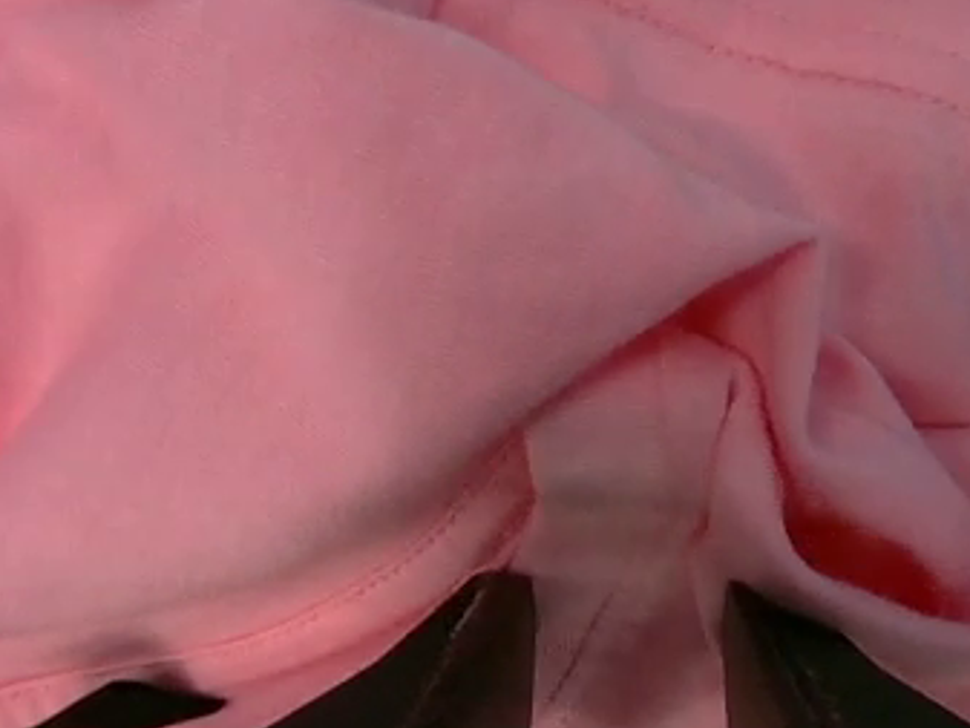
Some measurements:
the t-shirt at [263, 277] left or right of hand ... left
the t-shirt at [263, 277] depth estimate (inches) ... 5
